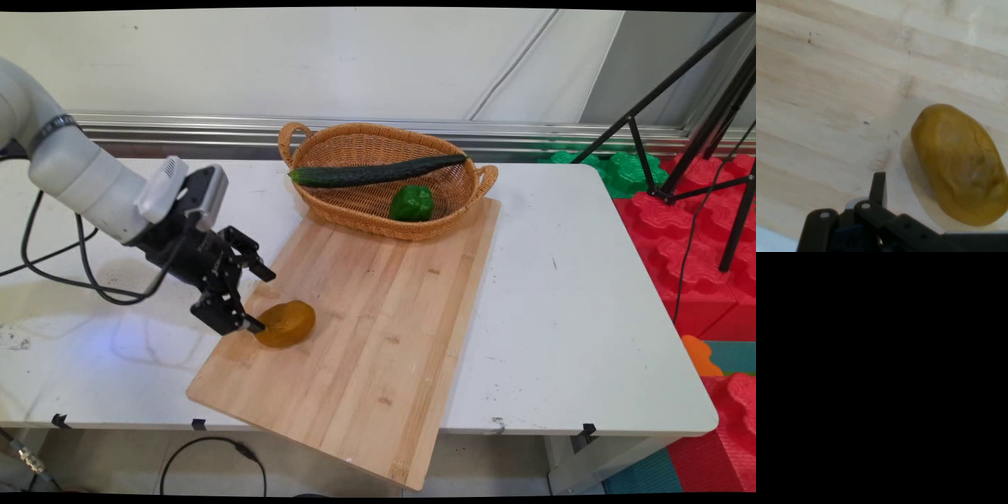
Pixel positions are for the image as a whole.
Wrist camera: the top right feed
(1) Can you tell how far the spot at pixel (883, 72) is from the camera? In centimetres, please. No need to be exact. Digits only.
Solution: 30
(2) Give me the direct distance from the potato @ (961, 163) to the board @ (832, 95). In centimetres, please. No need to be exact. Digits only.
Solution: 14
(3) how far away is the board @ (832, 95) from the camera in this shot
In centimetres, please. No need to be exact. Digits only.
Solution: 29
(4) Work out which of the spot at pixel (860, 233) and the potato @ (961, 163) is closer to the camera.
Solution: spot at pixel (860, 233)
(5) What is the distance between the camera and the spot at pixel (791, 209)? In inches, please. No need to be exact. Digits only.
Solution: 10
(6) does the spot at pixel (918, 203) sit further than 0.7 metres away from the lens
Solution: no
